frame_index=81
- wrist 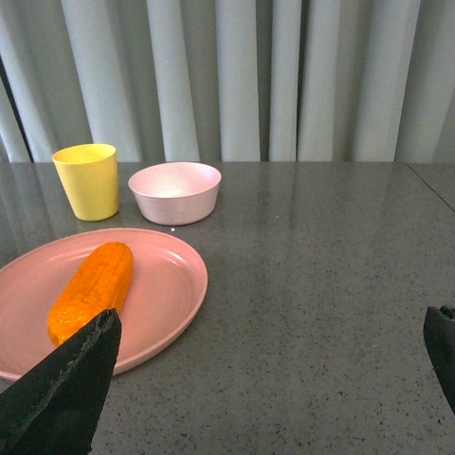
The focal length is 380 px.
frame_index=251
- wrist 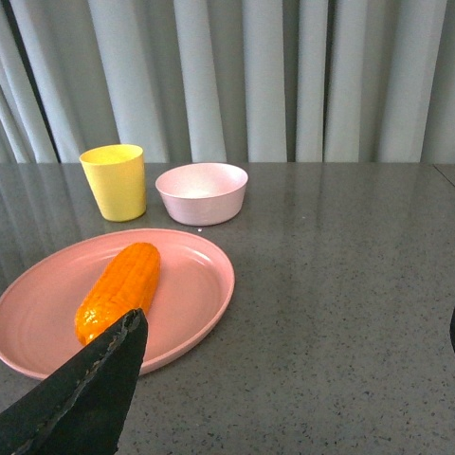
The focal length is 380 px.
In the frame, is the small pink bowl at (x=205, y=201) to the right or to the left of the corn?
right
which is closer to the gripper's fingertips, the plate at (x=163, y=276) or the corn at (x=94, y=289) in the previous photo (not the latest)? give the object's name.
corn
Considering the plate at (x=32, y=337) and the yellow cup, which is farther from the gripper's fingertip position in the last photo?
yellow cup
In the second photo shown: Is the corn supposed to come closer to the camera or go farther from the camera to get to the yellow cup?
farther
